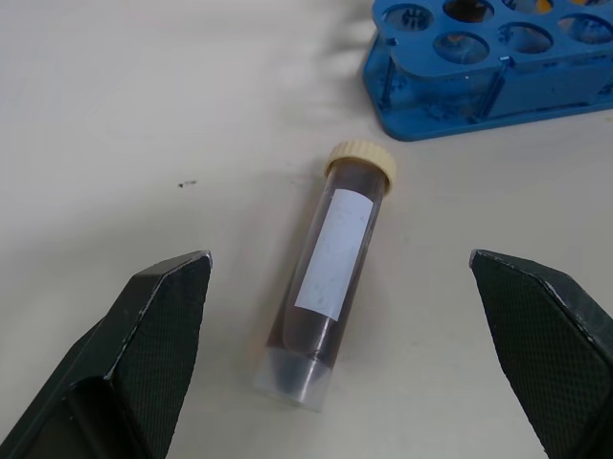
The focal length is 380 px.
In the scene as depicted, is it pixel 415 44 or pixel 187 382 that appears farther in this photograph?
pixel 415 44

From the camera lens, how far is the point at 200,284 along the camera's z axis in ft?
0.31

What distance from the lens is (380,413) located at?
5.49 inches

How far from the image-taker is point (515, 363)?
0.08 m

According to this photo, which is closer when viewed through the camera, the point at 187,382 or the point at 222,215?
the point at 187,382

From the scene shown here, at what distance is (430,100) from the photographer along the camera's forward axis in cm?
22.7

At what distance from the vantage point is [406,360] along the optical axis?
14.8cm

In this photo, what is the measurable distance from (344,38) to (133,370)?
0.26 m

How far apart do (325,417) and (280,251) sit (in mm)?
72

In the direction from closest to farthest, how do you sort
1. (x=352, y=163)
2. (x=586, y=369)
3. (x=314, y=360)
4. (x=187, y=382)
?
1. (x=586, y=369)
2. (x=187, y=382)
3. (x=314, y=360)
4. (x=352, y=163)

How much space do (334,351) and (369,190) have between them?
7.0cm

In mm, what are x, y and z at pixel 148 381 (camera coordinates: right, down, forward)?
(-27, 26, 65)

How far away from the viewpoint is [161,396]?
0.07 metres

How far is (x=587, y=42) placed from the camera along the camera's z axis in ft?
0.67

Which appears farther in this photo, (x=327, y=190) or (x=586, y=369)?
(x=327, y=190)

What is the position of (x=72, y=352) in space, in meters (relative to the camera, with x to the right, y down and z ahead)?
(-0.038, 0.020, 0.061)

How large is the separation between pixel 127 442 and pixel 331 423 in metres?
0.09

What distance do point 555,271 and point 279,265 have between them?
4.49 inches

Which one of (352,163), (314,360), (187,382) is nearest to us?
(187,382)

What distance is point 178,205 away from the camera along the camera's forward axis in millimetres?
191

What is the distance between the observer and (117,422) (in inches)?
2.33

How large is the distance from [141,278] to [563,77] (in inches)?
9.04

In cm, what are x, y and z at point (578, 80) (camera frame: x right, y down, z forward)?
(14.7, -8.2, 20.4)
